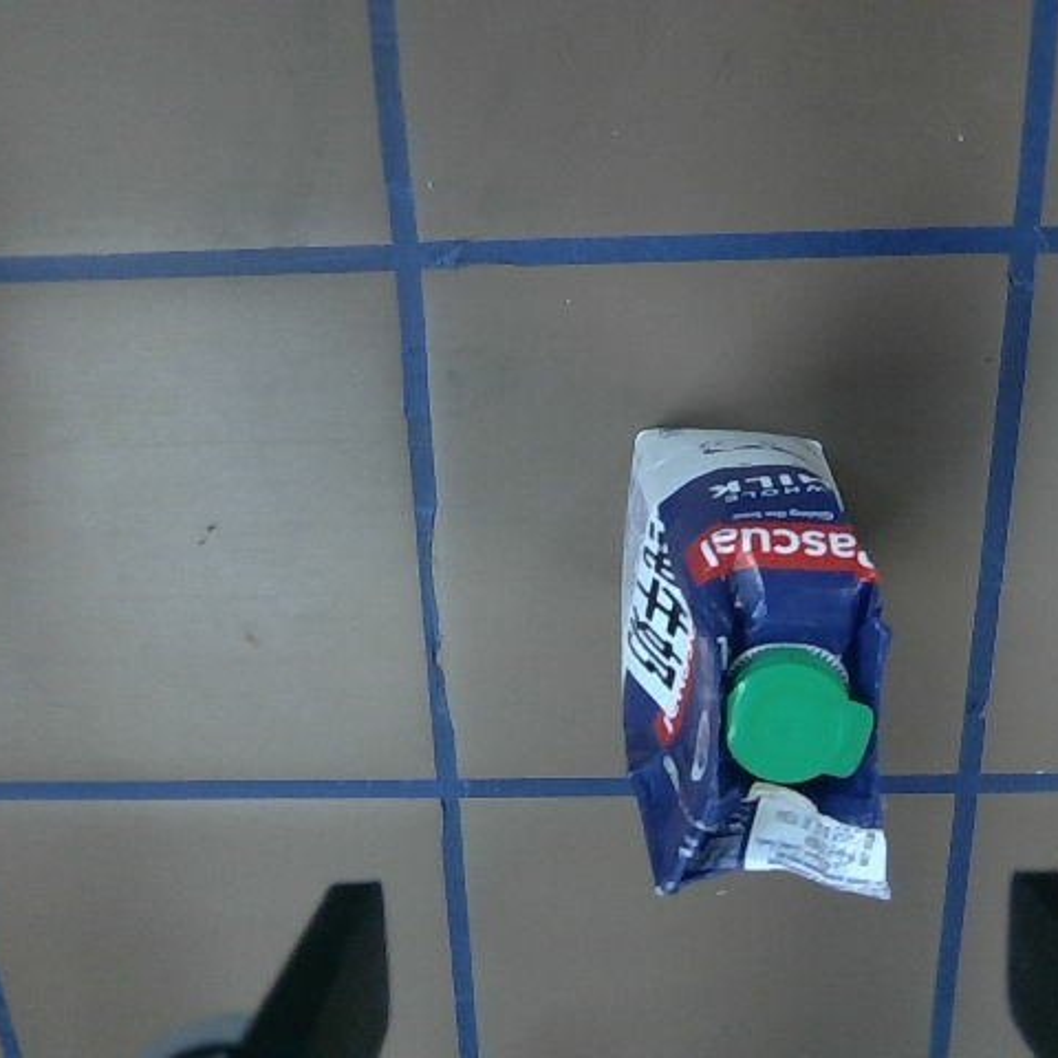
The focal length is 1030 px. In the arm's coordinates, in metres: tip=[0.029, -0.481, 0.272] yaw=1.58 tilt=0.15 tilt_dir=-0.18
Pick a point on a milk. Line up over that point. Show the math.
Milk: at (757, 662)
Going straight down, the gripper lands at: (669, 591)
Gap right in the picture ≈ 0.019 m
Gap up in the picture ≈ 0.002 m
Picture right, in the arm's axes = (cos(yaw), sin(yaw)) = (cos(1.58), sin(1.58)) = (-0.009, 1.000)
Picture up, in the arm's axes = (-sin(yaw), cos(yaw)) = (-1.000, -0.009)
Move = gap right × picture right + gap up × picture up = 0.019 × (-0.009, 1.000) + 0.002 × (-1.000, -0.009) = (-0.002, 0.019) m
Target = tip + move = (0.029, -0.481) + (-0.002, 0.019) = (0.027, -0.462) m
Distance to move = √((-0.002)² + 0.019²) = 0.019 m
Lined up before the move (within 0.02 m)? 0.019 < 0.02, so yes
